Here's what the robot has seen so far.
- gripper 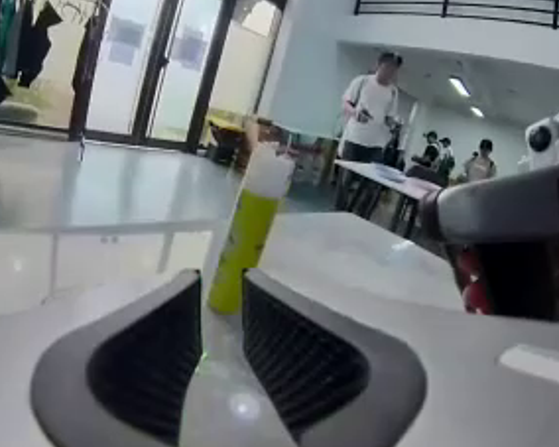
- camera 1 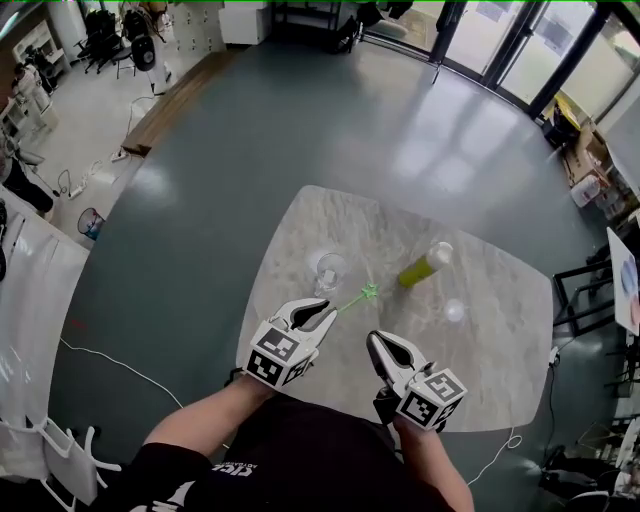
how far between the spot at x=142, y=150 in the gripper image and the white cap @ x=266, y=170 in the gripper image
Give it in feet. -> Around 11.3ft
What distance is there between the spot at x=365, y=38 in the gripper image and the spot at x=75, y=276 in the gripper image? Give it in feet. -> Around 16.6ft
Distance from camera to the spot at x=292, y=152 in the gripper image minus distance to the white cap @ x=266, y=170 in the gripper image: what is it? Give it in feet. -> Around 11.7ft
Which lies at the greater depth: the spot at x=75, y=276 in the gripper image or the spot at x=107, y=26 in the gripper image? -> The spot at x=107, y=26 in the gripper image
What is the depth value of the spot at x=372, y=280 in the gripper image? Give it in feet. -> Around 2.3ft
